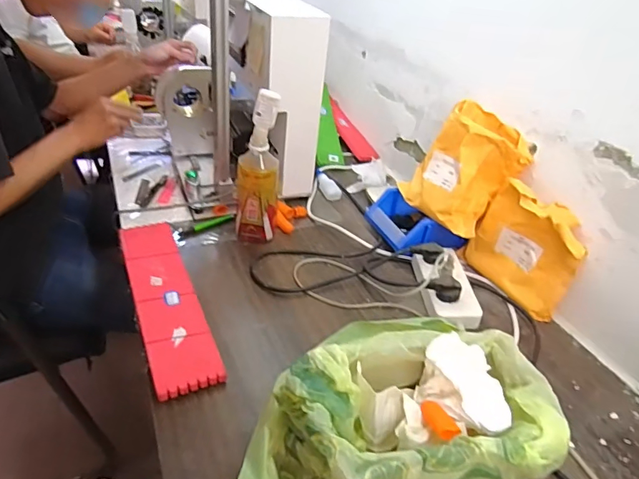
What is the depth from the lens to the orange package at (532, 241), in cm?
69.1
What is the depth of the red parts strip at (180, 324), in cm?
63.5
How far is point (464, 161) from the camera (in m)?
0.703
